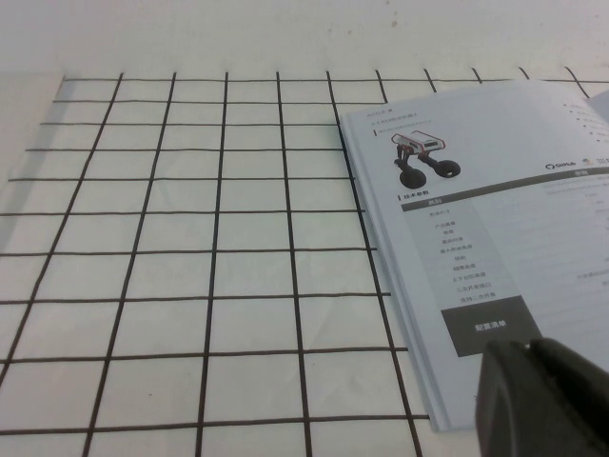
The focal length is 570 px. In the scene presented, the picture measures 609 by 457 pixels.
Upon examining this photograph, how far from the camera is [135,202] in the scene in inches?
15.61

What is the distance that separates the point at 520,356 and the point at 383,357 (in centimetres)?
20.4

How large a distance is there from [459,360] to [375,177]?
0.524 feet

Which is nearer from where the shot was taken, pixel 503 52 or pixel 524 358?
pixel 524 358

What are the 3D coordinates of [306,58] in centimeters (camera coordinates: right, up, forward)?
(0.6, 17.2, 55.6)

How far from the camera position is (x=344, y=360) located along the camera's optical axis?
11.80 inches

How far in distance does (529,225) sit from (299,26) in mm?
298

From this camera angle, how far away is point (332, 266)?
353mm

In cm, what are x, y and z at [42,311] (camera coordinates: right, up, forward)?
(-14.3, -4.2, 32.0)

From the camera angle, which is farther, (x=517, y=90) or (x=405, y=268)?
(x=517, y=90)

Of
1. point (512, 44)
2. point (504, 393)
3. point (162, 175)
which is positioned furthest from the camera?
point (512, 44)

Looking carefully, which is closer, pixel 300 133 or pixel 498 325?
pixel 498 325

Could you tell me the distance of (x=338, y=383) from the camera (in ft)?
0.948

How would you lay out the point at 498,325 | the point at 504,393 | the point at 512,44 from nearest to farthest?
the point at 504,393
the point at 498,325
the point at 512,44

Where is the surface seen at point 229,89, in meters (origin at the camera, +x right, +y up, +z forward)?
(-0.065, 0.135, 0.527)

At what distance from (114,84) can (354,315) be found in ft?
1.108

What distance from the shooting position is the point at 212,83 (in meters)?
0.534

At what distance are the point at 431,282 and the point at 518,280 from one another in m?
0.047

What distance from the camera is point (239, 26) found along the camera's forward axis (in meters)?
0.528

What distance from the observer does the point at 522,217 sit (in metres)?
0.357

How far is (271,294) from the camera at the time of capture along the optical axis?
334 millimetres

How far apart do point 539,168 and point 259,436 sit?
0.853 feet

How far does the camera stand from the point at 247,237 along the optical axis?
371 mm
